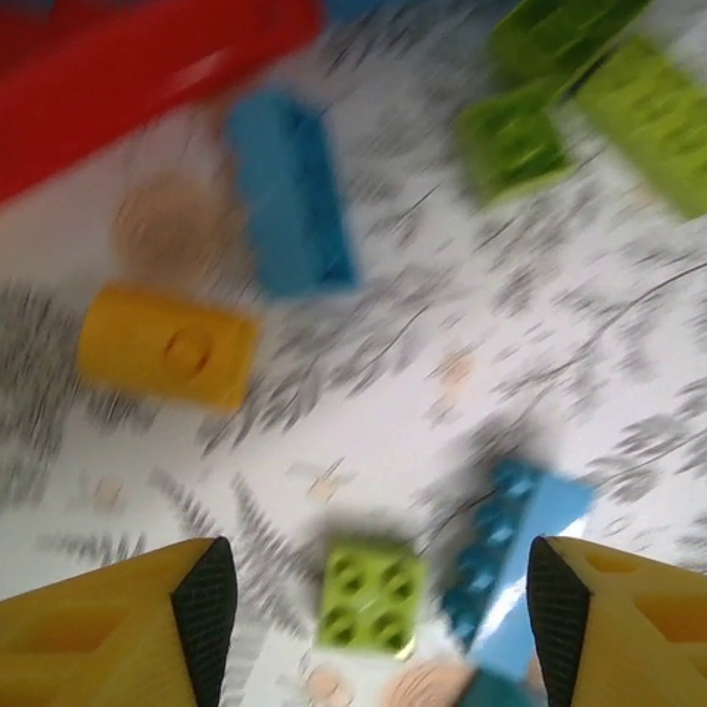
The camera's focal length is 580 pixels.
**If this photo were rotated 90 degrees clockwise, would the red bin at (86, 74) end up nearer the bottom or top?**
top

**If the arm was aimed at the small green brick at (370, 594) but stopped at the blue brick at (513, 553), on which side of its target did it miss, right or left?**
right

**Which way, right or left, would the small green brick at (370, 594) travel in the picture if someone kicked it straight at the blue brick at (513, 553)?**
right

